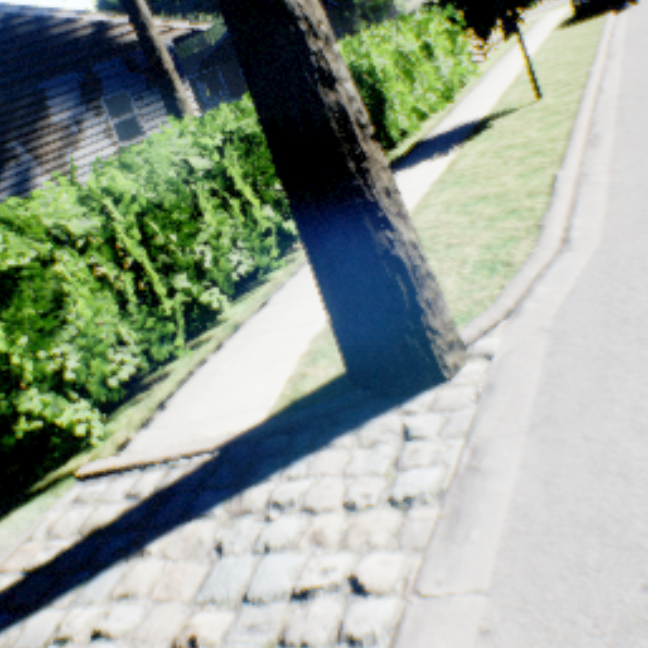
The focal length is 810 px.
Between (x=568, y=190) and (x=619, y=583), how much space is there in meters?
6.24

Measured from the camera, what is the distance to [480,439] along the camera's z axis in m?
5.17

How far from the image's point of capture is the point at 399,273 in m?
5.83

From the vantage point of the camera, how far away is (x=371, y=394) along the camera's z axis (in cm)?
616

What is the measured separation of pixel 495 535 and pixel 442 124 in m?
13.9

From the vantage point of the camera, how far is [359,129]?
5.63 meters

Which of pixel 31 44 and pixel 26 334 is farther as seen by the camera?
pixel 31 44

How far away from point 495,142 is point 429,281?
784cm

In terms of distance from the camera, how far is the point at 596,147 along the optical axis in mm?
10975

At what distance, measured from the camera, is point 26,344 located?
6.67 m

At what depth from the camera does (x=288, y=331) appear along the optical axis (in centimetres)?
808

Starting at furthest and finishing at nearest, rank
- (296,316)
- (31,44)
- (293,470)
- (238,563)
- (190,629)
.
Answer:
(31,44) → (296,316) → (293,470) → (238,563) → (190,629)

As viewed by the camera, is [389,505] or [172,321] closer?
[389,505]

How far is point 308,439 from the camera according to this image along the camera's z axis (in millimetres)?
5894

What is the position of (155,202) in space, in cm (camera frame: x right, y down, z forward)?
(-191, -137, 880)

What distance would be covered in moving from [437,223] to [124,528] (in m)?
5.62

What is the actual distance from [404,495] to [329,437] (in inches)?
41.6

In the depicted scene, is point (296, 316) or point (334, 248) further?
point (296, 316)

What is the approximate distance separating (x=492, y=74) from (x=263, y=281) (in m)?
14.3

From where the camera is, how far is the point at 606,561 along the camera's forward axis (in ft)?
12.8

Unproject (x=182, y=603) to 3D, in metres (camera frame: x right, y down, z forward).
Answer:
(-0.80, 1.50, 4.62)

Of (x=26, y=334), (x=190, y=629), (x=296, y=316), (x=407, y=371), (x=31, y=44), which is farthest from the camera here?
(x=31, y=44)

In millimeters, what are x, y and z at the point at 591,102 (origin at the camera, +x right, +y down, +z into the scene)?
(4388, -3745, 13564)
